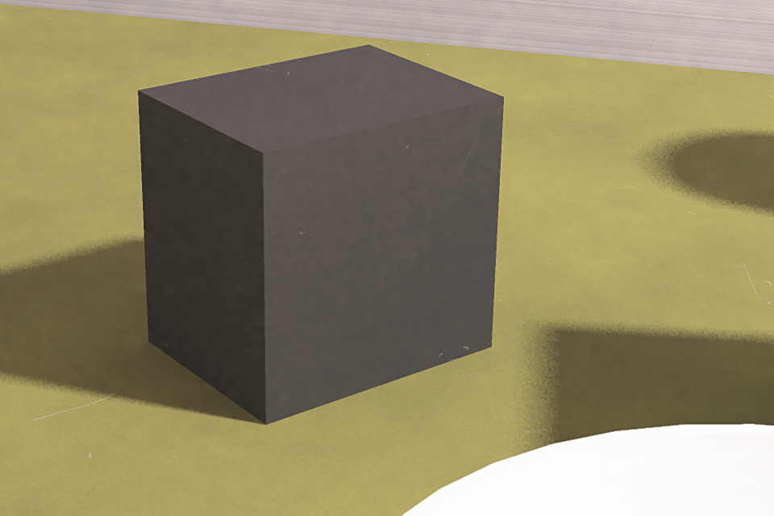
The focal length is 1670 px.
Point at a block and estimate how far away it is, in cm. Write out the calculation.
Position in the image: (319, 225)
Opposite edges: (145, 241), (497, 227)
Span in pixels = √((497 − 145)² + (241 − 227)²) = 352 px
True span ≈ 8.4 cm
Depth = focal length × true span ÷ span in pixels = 1670 × 8.4 ÷ 352 = 39.9 cm
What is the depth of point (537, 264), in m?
0.46
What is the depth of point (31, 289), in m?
0.44
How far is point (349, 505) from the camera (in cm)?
34.2
